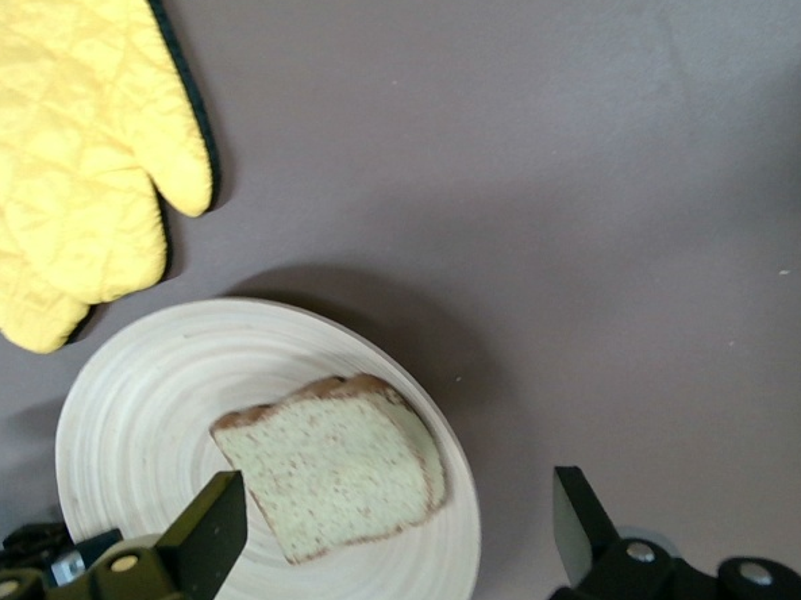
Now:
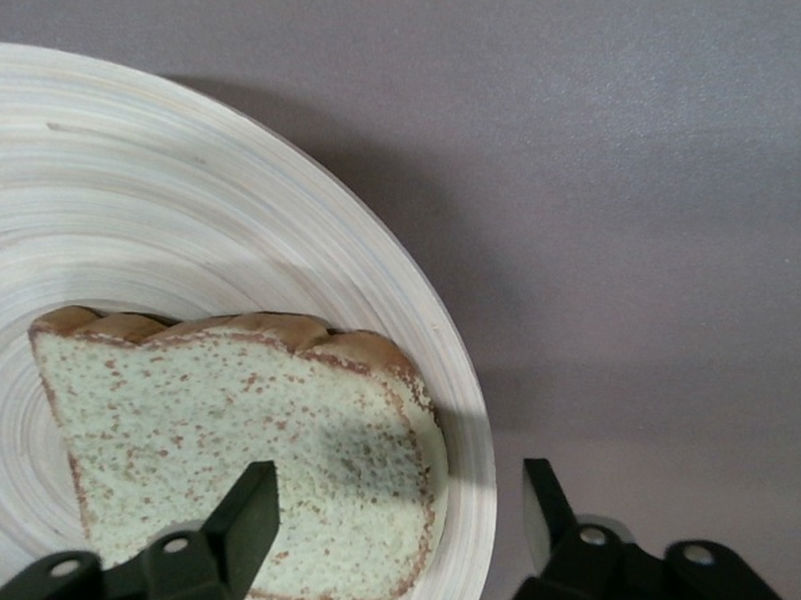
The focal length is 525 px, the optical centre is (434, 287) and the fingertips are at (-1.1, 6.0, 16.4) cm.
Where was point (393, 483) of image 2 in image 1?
[396, 449]
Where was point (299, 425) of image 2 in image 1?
[341, 434]
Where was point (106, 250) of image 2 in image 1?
[227, 382]
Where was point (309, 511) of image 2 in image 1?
[368, 480]
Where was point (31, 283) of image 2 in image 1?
[204, 410]
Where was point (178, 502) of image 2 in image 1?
[307, 499]
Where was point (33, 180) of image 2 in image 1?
[187, 363]
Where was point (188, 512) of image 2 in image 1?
[313, 504]
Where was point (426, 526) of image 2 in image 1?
[421, 467]
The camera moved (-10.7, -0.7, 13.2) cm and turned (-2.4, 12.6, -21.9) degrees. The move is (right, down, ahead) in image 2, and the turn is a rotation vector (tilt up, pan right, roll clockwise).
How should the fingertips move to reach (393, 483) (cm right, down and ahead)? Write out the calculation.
Match in image 1: (396, 449)
Lens distortion: small
Without the rotation = (396, 449) rotated by (2.4, -12.6, 21.9) degrees = (223, 384)
Parallax in x = 223 − 393 = -170 px
Pixels from centre = 223 − 434 = -211 px
Depth = (focal length × move right − pixels from centre × move ahead) / parallax = (525 × (-10.7) − (-211) × 13.2) / (-170) = (-5617.5 − (-2785.2)) / (-170) = -2832.3 / (-170) = 16.7 cm
Right of the camera = (x − centre x) × depth / focal length = (393 − 434) × 16.7 / 525 = -1.3 cm
Down from the camera = (y − centre y) × depth / focal length = (483 − 287) × 16.7 / 525 = 6.2 cm
From the fingertips = (right, down, depth) − fingertips = (-1.3, 6.2, 16.7) − (-1.1, 6.0, 16.4) = (-0.2, 0.2, 0.3) cm
Between the fingers? yes
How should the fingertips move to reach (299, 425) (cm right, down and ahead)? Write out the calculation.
Match in image 1: (341, 434)
Lens distortion: small
Without the rotation = (341, 434) rotated by (2.4, -12.6, 21.9) degrees = (170, 350)
Parallax in x = 170 − 299 = -129 px
Pixels from centre = 170 − 434 = -264 px
Depth = (focal length × move right − pixels from centre × move ahead) / parallax = (525 × (-10.7) − (-264) × 13.2) / (-129) = (-5617.5 − (-3484.8)) / (-129) = -2132.7 / (-129) = 16.5 cm
Right of the camera = (x − centre x) × depth / focal length = (299 − 434) × 16.5 / 525 = -4.2 cm
Down from the camera = (y − centre y) × depth / focal length = (425 − 287) × 16.5 / 525 = 4.3 cm
From the fingertips = (right, down, depth) − fingertips = (-4.2, 4.3, 16.5) − (-1.1, 6.0, 16.4) = (-3.1, -1.7, 0.1) cm
Between the fingers? maybe
